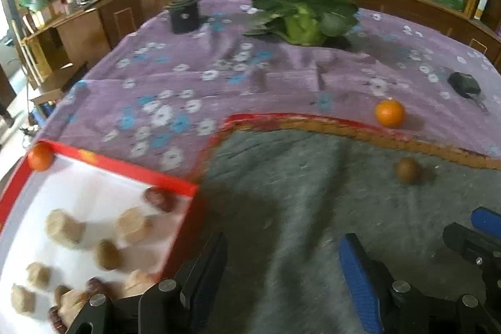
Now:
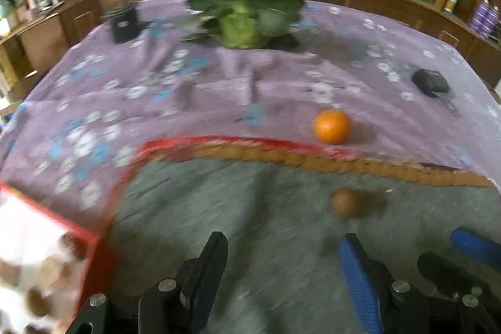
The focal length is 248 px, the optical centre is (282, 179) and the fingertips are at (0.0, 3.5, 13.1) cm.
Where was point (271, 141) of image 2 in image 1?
[344, 120]
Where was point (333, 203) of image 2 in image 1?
[397, 170]
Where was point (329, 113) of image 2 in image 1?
[387, 103]
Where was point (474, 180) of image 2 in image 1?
out of view
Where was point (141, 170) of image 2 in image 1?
[228, 137]
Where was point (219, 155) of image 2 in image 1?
[302, 128]
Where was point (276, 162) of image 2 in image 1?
[349, 137]
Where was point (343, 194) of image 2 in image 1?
[405, 163]
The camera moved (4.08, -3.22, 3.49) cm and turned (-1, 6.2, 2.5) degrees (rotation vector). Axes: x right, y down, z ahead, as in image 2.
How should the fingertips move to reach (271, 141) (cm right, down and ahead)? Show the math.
In image 1: (344, 120)
Lens distortion: small
Corrected for the turn = (344, 120) rotated by (1, -6.2, -2.5) degrees = (314, 115)
Shift in x = 314 − 271 = 43 px
Pixels from centre = 314 − 282 = 32 px
Depth = (focal length × move right − pixels from centre × move ahead) / shift = (248 × 4.08 − 32 × 3.49) / 43 = (1011.84 − 111.68) / 43 = 900.16 / 43 = 20.9 cm
Right of the camera = (x − centre x) × depth / focal length = (271 − 282) × 20.9 / 248 = -0.9 cm
Down from the camera = (y − centre y) × depth / focal length = (141 − 179) × 20.9 / 248 = -3.2 cm
Offset = (right, down, depth) − fingertips = (-0.9, -3.2, 20.9) − (0.0, 3.5, 13.1) = (-0.9, -6.7, 7.8) cm
Between the fingers? no
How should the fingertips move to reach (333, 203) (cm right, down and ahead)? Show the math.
In image 1: (397, 170)
Lens distortion: small
Corrected for the turn = (397, 170) rotated by (1, -6.2, -2.5) degrees = (365, 162)
Shift in y = 162 − 203 = -41 px
Pixels from centre = 162 − 179 = -17 px
Depth = (focal length × move down − pixels from centre × move ahead) / shift = (248 × (-3.22) − (-17) × 3.49) / (-41) = (-798.56 − (-59.33)) / (-41) = -739.23 / (-41) = 18.0 cm
Right of the camera = (x − centre x) × depth / focal length = (333 − 282) × 18.0 / 248 = 3.7 cm
Down from the camera = (y − centre y) × depth / focal length = (203 − 179) × 18.0 / 248 = 1.7 cm
Offset = (right, down, depth) − fingertips = (3.7, 1.7, 18.0) − (0.0, 3.5, 13.1) = (3.7, -1.8, 4.9) cm
Between the fingers? no
